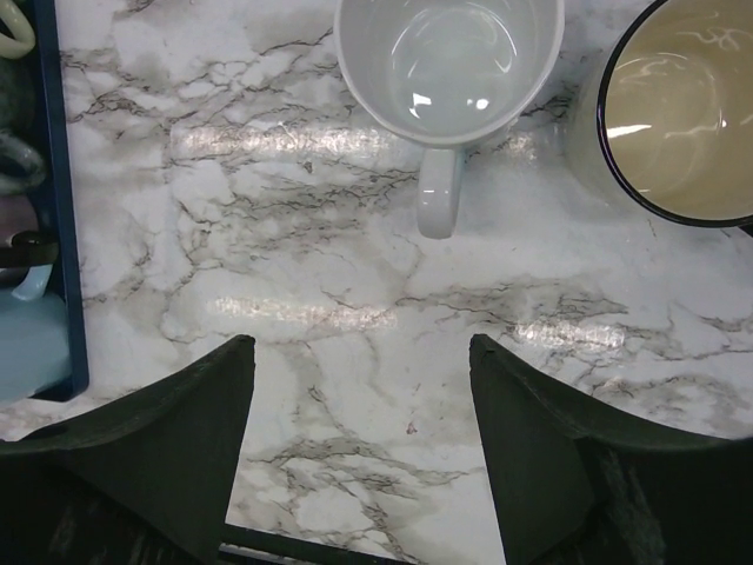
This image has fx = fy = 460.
If you ran np.fliplr on the photo, which side would the cream-lined mug seen at (x=27, y=41) appear on, right or left?
Answer:
right
A list of the two items meant to run from left to right was accidentally written right to left. Which item heads that mistaken list, the white mug seen at (x=445, y=71) or the cream-lined mug seen at (x=27, y=41)?
Answer:
the white mug
Suppose the camera were aimed squarely at the white mug seen at (x=445, y=71). Which way, left or right, should it pan to center the cream mug seen at (x=660, y=134)?
Answer:
right
If I tell the robot to shift its gripper rightward in the camera frame, will that help it reach the cream mug seen at (x=660, y=134)?
Answer:
yes
Which way does the dark blue tray seen at (x=53, y=199) travel if it's shoved outward, away from the photo's middle, left or right?
Answer:
left
